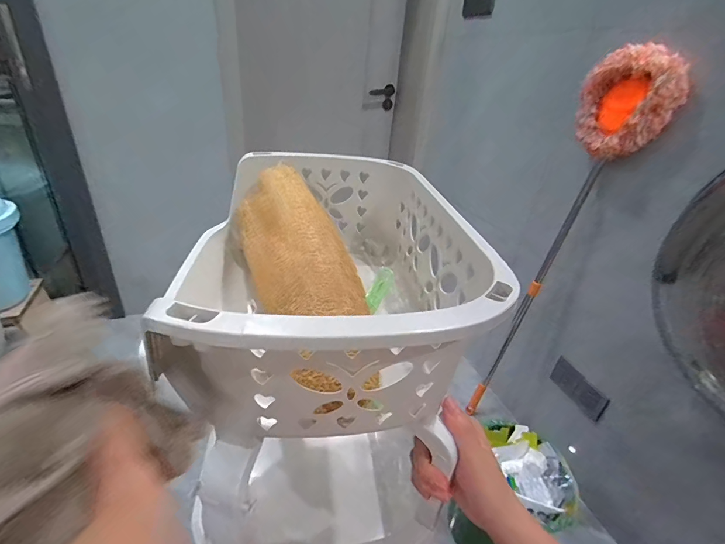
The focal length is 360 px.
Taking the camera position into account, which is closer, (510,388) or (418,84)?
(510,388)

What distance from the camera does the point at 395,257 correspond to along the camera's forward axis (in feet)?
1.65

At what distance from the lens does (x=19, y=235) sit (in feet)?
4.35

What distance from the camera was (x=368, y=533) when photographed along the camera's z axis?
0.46 meters

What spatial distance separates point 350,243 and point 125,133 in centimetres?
107.7

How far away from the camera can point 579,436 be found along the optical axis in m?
1.11

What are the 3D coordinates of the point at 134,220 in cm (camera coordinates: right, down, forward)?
(-84.6, -19.0, 135.1)

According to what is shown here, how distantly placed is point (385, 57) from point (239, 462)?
1.83 metres

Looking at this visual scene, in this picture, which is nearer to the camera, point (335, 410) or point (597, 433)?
point (335, 410)

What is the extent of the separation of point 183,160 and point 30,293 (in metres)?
0.70

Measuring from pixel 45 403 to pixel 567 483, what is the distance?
1012 millimetres

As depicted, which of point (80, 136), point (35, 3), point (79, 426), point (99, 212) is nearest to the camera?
point (79, 426)

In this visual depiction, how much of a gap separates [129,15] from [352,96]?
944mm

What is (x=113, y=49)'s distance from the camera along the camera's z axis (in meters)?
1.08

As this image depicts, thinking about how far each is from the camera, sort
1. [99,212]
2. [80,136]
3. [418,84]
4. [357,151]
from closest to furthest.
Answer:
[80,136] → [99,212] → [418,84] → [357,151]

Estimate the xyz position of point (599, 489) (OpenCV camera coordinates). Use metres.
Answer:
(0.700, 0.643, 1.074)

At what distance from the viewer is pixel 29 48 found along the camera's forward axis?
1071 mm

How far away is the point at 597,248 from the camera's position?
106.3cm

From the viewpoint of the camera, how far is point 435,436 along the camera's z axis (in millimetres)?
297

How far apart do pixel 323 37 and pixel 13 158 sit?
1269mm

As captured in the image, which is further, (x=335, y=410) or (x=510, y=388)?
(x=510, y=388)

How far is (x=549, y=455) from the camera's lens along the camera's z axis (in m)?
0.91

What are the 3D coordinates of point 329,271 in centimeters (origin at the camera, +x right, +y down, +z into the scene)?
(-2.7, 0.0, 30.2)
